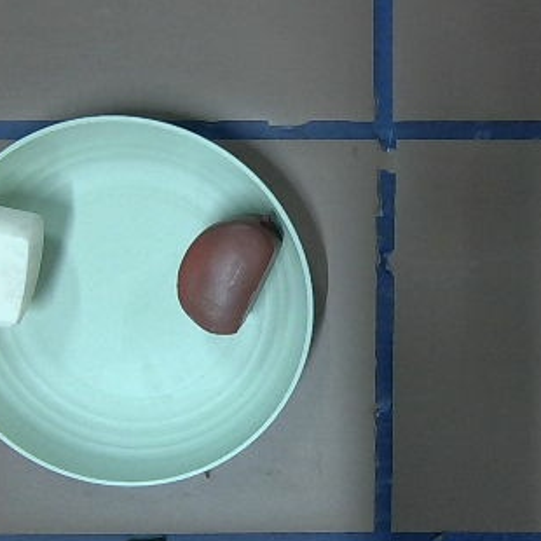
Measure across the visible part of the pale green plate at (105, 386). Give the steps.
Actual size ≈ 19.6 cm
Edge pixels: (123, 117), (123, 484)
Apparent size = 484 − 117 = 367 px
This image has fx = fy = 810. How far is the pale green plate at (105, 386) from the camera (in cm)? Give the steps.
Distance = focal length × actual size ÷ apparent size = 810 × 19.6 ÷ 367 = 43.3 cm
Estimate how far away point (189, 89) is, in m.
0.431
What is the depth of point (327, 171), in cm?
43.9
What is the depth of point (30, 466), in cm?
46.6
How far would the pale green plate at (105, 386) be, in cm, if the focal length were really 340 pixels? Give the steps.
Distance = focal length × actual size ÷ apparent size = 340 × 19.6 ÷ 367 = 18.2 cm
